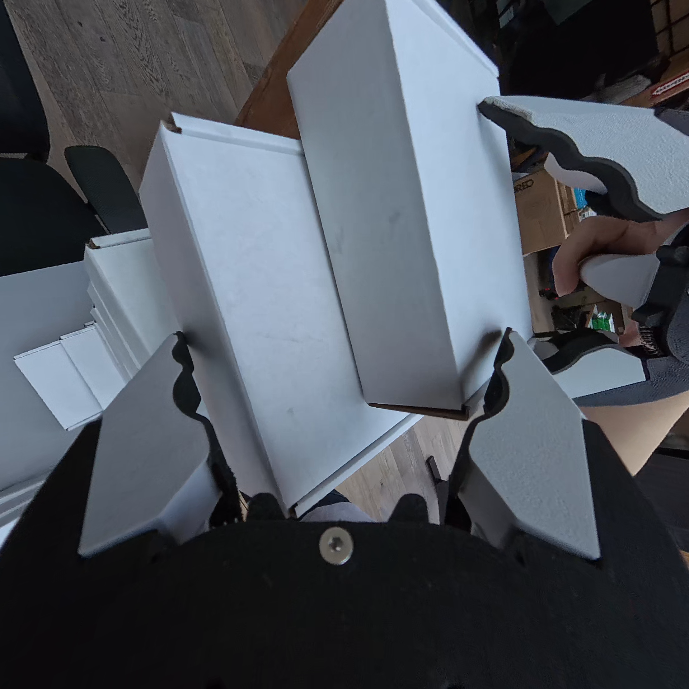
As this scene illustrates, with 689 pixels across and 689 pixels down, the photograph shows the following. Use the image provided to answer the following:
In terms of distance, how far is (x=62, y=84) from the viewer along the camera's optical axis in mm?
1164

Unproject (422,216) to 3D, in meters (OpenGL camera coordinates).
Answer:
(0.028, 0.046, -0.104)

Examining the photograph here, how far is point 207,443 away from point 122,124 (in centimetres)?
184.0

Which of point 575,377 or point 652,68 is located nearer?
point 575,377

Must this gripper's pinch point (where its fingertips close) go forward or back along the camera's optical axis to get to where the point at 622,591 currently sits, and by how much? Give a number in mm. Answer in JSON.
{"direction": "back", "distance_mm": 105}

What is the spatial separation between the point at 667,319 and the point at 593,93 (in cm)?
649.7

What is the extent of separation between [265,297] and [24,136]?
93.5 centimetres

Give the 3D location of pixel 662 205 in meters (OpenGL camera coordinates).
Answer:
(0.135, 0.059, -0.123)

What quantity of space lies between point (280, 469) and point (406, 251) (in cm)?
10.0

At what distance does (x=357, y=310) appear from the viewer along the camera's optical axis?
0.445 ft

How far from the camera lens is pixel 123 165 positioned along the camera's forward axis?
1276 millimetres

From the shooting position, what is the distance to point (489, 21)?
3702 mm

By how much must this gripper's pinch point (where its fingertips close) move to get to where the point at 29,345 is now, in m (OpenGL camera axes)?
(-0.590, -0.017, -0.388)

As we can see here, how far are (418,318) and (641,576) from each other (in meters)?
0.085

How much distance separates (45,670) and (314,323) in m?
0.111

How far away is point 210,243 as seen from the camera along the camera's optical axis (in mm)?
105

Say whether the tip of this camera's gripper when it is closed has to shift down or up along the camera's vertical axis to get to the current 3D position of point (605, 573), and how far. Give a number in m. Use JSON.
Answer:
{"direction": "down", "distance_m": 0.054}

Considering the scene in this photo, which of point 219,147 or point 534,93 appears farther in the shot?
point 534,93

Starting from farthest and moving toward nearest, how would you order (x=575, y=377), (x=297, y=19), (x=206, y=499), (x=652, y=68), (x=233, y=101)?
(x=652, y=68) → (x=233, y=101) → (x=297, y=19) → (x=575, y=377) → (x=206, y=499)

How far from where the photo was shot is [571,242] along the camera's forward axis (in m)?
0.185

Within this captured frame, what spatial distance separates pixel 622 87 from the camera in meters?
4.039

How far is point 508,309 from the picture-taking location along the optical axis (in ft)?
0.493

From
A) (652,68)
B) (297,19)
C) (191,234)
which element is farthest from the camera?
(652,68)

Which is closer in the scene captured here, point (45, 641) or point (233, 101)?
point (45, 641)

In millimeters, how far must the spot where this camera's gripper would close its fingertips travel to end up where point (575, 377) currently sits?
128

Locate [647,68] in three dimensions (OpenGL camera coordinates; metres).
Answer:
(4.172, 3.801, -3.979)

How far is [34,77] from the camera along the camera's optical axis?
43.72 inches
